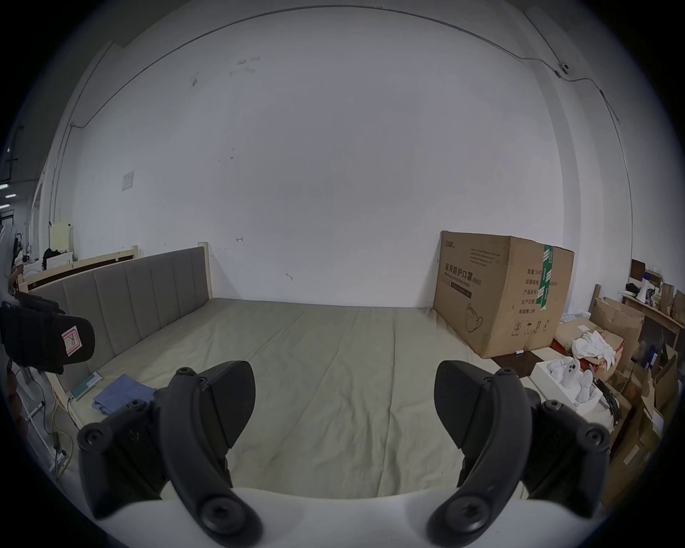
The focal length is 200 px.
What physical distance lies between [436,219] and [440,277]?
0.356 m

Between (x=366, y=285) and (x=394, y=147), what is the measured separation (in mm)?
854

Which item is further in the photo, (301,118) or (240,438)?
(301,118)

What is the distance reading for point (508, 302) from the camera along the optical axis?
1.979ft

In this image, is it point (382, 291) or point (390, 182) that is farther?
point (382, 291)

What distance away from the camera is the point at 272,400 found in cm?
46.8

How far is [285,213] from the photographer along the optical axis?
1128 mm

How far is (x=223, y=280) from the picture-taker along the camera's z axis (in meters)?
1.221

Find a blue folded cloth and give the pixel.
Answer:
(120,397)

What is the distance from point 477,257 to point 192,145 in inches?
75.45

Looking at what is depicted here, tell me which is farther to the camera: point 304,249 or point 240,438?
point 304,249

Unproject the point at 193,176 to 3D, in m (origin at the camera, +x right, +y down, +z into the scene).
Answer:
(-1.045, -0.685, 1.065)

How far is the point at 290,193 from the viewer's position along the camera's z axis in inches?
43.37

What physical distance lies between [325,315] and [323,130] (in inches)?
42.38

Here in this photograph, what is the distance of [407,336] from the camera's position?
86.1 centimetres

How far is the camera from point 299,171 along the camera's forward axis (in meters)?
1.071

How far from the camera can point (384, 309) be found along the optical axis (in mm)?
1187

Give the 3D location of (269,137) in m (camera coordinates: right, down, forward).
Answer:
(-0.449, -0.846, 1.022)
